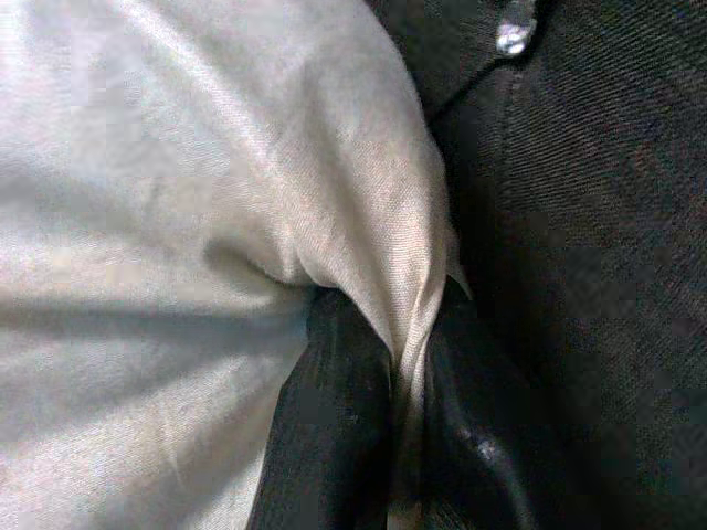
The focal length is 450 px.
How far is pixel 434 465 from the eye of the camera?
0.065m

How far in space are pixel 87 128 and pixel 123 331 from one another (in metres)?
0.036

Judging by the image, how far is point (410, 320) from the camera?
7.1 centimetres

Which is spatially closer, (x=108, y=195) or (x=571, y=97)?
(x=108, y=195)

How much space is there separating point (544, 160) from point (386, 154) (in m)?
0.048

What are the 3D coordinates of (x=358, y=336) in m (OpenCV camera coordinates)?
(0.001, 0.011, 0.069)

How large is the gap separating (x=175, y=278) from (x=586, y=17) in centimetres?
9.4

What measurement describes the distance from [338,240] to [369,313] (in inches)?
0.49

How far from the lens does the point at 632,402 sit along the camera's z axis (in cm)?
10.1

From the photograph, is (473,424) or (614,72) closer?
(473,424)

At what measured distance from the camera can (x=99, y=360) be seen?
0.261 ft

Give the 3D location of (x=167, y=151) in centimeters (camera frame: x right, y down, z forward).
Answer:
(-3.2, -1.9, 7.8)

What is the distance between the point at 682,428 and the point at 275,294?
0.088 m

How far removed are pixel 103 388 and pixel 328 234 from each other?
4.8cm

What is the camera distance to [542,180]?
10.5cm

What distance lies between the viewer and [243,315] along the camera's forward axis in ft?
0.266

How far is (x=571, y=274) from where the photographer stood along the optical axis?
0.105 meters

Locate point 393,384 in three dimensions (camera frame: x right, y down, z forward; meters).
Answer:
(0.006, 0.019, 0.070)

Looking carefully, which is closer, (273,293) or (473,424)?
(473,424)

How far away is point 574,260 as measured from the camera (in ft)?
0.339

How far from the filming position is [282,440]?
2.37 inches
